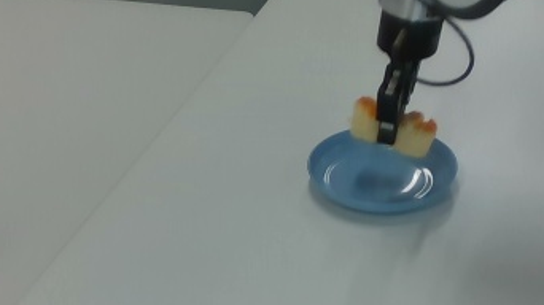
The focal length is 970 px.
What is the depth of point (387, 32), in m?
1.15
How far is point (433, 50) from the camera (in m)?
1.16
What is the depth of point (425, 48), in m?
1.15
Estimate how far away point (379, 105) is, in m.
1.18
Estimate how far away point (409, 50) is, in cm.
114.8
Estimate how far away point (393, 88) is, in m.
1.16
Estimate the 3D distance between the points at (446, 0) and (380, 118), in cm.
23.8
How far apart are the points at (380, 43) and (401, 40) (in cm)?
3.2
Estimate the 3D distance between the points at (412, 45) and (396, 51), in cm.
2.1
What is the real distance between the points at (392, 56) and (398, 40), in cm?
2.3
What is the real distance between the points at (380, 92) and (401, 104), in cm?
5.3
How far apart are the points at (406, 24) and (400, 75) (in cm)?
6.1
